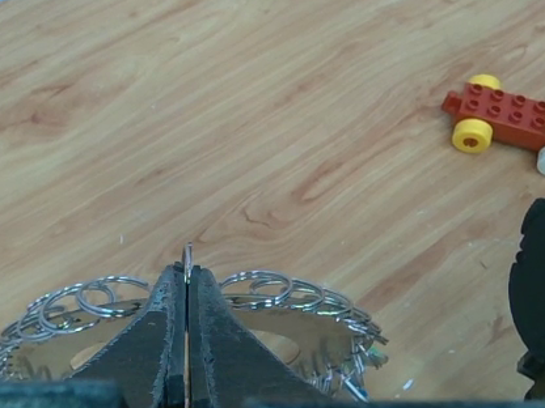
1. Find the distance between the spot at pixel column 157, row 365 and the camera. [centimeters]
8.3 cm
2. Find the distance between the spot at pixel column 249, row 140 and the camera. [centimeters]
46.2 cm
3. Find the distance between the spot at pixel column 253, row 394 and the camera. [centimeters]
7.4 cm
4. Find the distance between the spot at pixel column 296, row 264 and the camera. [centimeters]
41.1 cm
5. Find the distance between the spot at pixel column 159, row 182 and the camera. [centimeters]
43.7 cm
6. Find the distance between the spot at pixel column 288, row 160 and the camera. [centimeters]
45.6 cm
